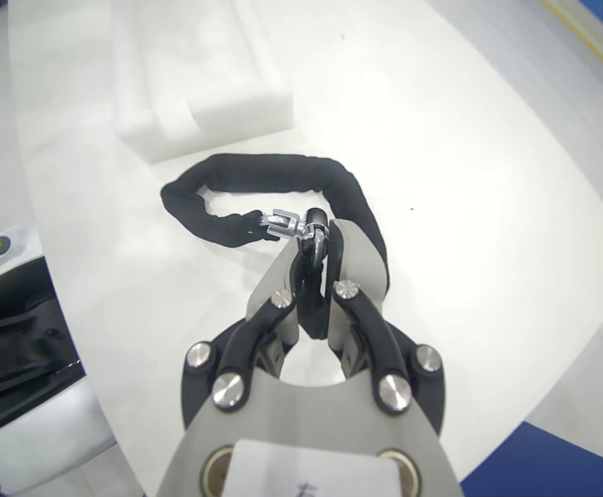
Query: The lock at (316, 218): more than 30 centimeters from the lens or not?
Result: no
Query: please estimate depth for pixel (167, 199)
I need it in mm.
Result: 196
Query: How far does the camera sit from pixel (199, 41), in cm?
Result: 25.9
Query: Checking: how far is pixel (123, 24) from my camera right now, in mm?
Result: 224
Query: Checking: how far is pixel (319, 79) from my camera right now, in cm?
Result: 27.1
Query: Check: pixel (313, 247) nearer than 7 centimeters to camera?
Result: no
